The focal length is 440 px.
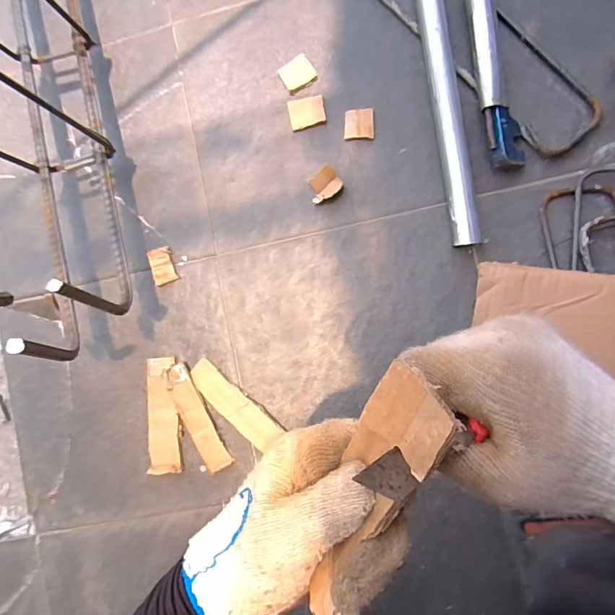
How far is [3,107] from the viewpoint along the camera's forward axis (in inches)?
22.88

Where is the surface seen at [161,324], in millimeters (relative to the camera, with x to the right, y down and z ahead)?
(-179, 21, 534)

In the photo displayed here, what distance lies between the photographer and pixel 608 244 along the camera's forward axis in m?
0.48

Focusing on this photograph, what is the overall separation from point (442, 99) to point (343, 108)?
0.372 ft

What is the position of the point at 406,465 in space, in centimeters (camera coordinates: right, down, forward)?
(4.1, 6.6, 18.2)

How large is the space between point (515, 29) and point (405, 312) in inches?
13.43

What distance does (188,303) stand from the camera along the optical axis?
21.17 inches

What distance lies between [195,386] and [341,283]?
21.6cm

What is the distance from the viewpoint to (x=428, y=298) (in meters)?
0.50

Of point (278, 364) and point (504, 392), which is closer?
point (504, 392)

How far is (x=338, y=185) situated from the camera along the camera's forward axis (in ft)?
1.65

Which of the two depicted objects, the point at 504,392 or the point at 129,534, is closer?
the point at 504,392

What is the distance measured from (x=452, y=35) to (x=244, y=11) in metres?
0.25

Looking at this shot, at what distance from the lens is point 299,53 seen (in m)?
0.53

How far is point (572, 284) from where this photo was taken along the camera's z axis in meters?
0.44

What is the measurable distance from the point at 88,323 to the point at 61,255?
96mm

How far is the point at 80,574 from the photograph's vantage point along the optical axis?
554 millimetres

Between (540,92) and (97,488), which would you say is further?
(97,488)

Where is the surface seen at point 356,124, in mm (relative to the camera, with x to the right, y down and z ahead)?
(57, -215, 513)

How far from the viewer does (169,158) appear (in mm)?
541

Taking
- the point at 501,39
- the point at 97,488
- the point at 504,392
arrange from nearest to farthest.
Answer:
the point at 504,392 → the point at 501,39 → the point at 97,488

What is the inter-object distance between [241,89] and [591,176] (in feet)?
1.37

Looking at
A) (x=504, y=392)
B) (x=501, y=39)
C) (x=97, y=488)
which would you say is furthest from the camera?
(x=97, y=488)
